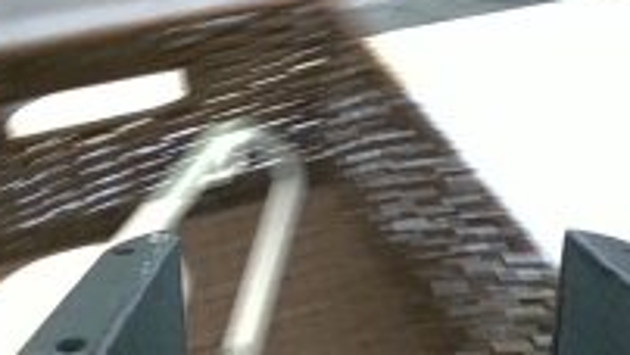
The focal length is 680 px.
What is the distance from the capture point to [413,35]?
58.9cm

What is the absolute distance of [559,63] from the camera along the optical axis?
531 millimetres

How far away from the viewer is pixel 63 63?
0.324 m

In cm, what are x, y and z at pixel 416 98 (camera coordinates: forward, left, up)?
(29.7, -4.4, 3.4)

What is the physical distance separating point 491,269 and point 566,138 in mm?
228

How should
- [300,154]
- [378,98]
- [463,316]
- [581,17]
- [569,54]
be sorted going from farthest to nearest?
[581,17]
[569,54]
[300,154]
[378,98]
[463,316]

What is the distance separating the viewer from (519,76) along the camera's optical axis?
1.698ft

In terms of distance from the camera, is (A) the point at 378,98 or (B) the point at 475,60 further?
(B) the point at 475,60

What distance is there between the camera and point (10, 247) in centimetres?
36.8

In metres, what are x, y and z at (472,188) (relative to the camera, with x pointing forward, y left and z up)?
(0.272, -0.063, -0.005)

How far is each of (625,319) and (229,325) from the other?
276mm

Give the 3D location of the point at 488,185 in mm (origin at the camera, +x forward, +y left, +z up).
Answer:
(262, -67, -3)

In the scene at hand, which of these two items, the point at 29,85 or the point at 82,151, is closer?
the point at 29,85

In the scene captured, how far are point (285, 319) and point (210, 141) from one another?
0.110 metres

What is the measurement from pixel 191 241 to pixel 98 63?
0.356ft

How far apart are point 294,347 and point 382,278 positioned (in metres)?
0.062

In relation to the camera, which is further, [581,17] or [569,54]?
[581,17]

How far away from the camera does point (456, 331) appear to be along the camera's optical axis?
30.4cm

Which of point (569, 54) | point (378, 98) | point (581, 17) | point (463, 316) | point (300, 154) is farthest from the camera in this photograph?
point (581, 17)

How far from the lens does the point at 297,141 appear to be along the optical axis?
0.403 meters

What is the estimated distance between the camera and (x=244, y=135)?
15.30 inches

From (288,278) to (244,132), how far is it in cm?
8.8

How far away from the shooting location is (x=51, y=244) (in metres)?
0.376
